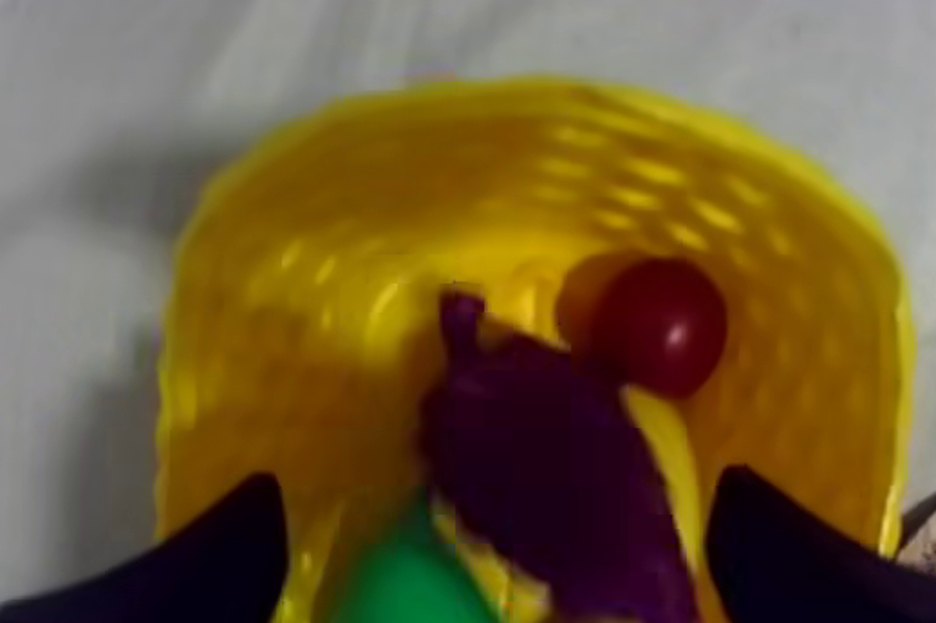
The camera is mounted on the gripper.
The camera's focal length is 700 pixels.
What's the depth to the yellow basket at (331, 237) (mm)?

216

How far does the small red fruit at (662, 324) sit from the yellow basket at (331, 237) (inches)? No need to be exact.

4

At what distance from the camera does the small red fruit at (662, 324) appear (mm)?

234

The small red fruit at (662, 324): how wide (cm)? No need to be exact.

5

